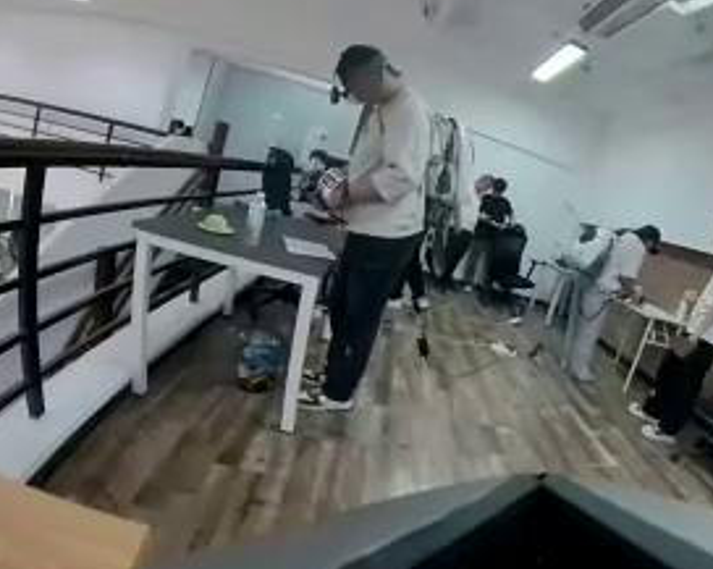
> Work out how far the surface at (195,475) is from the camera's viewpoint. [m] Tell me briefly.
Looks like 1.44 meters.
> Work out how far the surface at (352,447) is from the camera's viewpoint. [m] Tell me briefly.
Looks like 1.75 meters.
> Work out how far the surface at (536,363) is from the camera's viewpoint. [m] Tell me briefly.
Looks like 3.05 meters.
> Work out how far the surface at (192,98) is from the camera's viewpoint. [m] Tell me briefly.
Looks like 5.34 meters.
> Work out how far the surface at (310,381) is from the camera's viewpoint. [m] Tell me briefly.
Looks like 2.18 meters.
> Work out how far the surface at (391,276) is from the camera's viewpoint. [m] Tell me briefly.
Looks like 1.85 meters.
